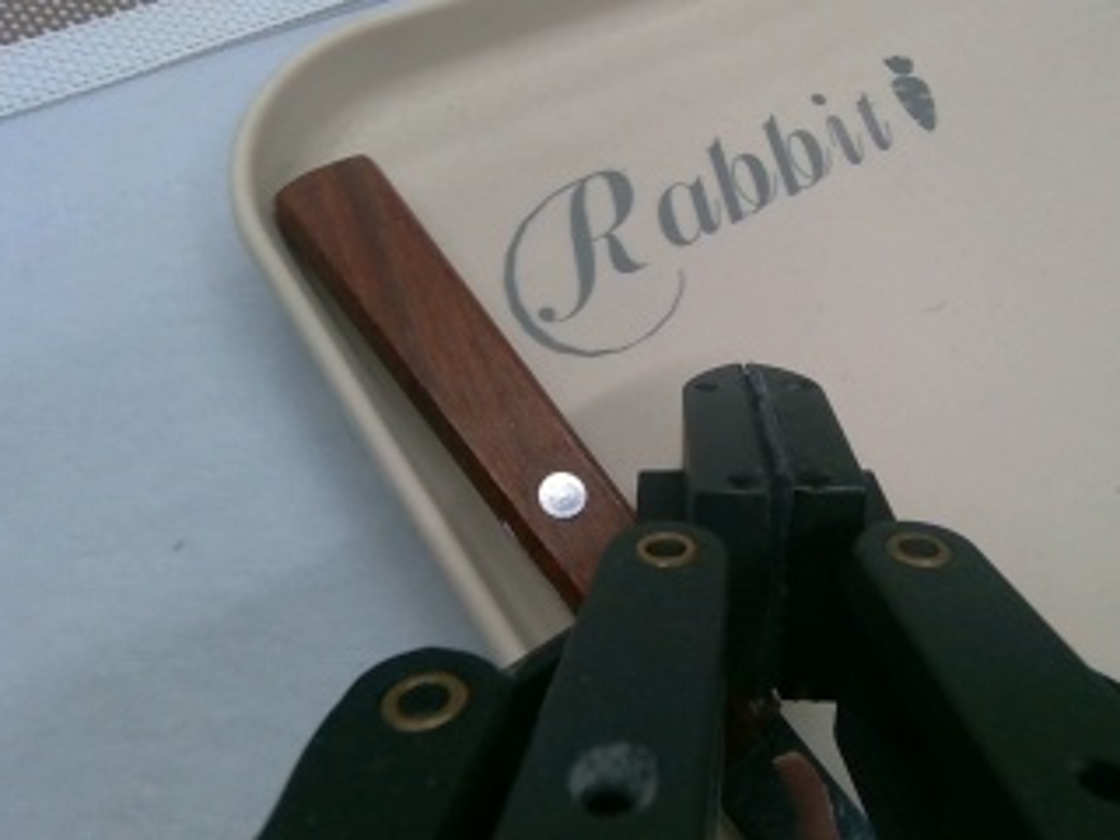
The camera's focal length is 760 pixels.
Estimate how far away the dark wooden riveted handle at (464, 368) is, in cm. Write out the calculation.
Real span ≈ 1.5 cm
Opposite edges: (417, 405), (503, 339)
Span in the image = √((503 - 417)² + (405 - 339)²) = 108 px
Depth = focal length · real span / span in the image = 760 · 1.5 / 108 = 10.6 cm
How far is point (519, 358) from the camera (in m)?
0.107
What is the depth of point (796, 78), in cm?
15.0
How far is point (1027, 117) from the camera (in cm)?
15.7
